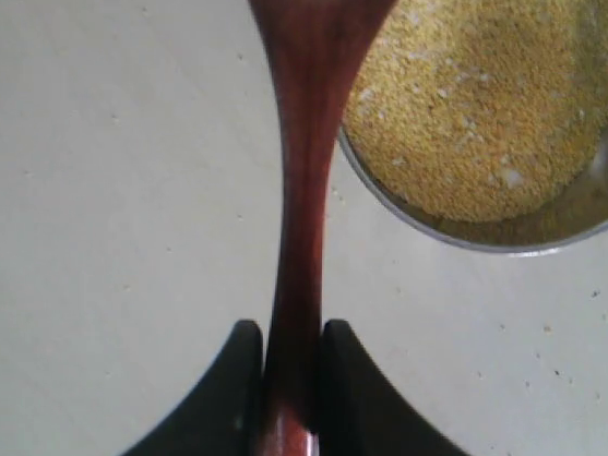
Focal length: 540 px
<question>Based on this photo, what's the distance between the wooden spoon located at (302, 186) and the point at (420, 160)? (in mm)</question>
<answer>roughly 118 mm</answer>
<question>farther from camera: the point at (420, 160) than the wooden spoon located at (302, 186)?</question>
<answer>yes</answer>
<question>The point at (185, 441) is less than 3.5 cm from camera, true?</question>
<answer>no</answer>
